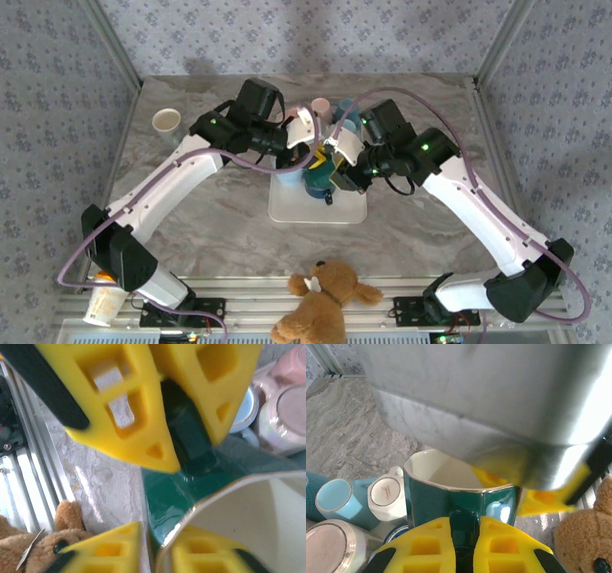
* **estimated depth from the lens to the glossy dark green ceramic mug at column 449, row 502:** 100 mm
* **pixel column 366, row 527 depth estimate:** 335 mm
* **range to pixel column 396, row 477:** 293 mm
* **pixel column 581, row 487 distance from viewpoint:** 88 mm
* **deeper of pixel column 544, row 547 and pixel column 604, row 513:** pixel column 604, row 513
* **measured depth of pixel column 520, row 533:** 73 mm
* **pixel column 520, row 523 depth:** 361 mm
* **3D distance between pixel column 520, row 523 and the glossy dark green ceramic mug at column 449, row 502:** 305 mm
